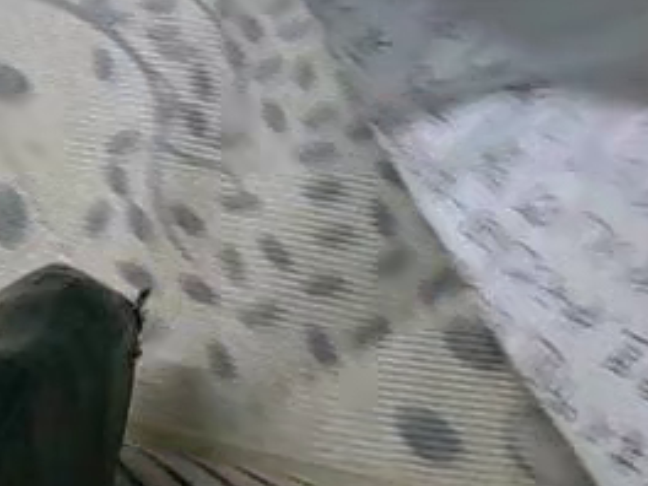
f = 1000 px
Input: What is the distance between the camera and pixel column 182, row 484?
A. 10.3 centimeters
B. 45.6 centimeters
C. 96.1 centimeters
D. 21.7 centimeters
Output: A
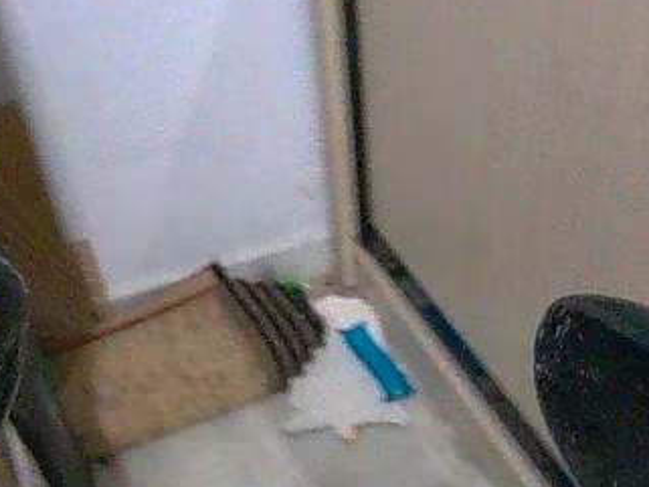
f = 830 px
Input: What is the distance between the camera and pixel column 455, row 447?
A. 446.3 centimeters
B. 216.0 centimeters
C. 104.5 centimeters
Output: C
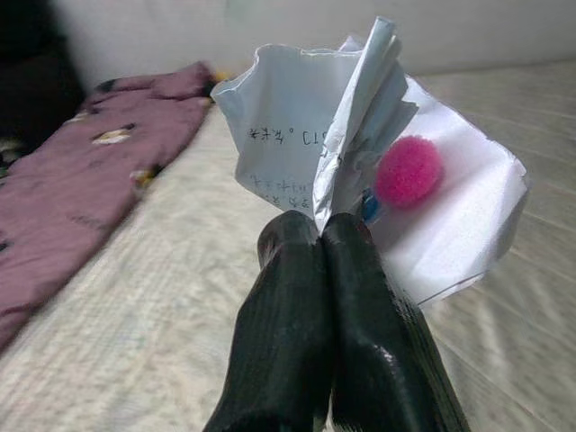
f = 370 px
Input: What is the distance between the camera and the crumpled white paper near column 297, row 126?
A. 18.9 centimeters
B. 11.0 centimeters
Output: B
